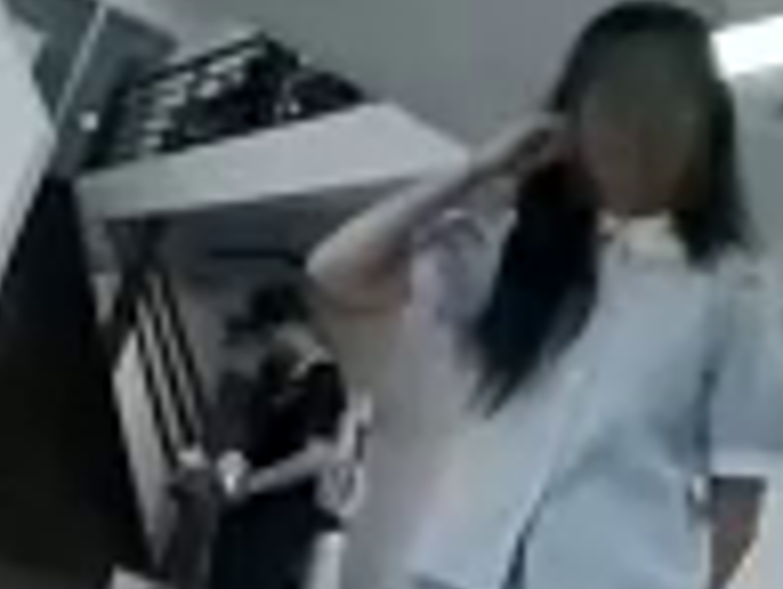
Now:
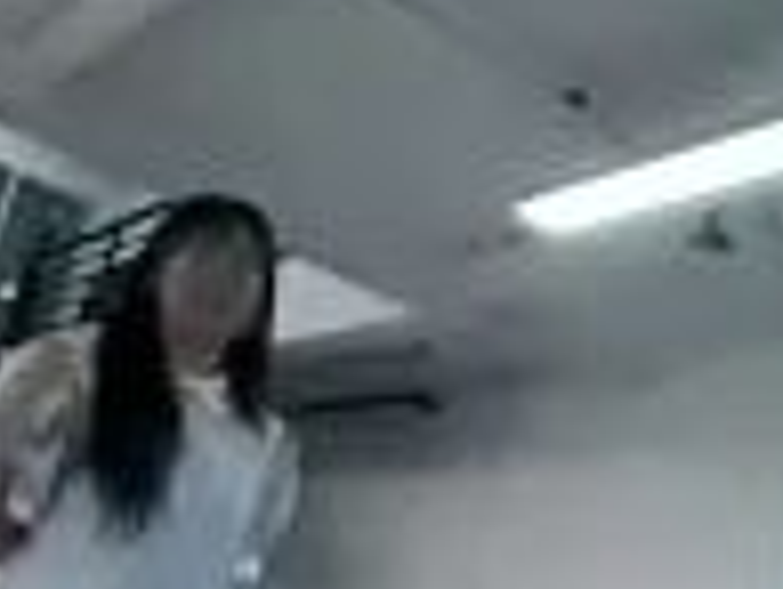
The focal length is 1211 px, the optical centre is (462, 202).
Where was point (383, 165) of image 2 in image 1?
[475, 13]
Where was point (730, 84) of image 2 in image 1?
out of view
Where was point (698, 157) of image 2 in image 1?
out of view
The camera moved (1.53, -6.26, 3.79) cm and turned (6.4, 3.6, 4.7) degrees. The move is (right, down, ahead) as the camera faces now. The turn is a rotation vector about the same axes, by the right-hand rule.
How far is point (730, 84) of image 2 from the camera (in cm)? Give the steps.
In image 1: out of view, so can't triangulate
Estimated depth ≈ 364.4 cm
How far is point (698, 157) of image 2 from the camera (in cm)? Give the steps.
In image 1: out of view, so can't triangulate
Estimated depth ≈ 313.0 cm
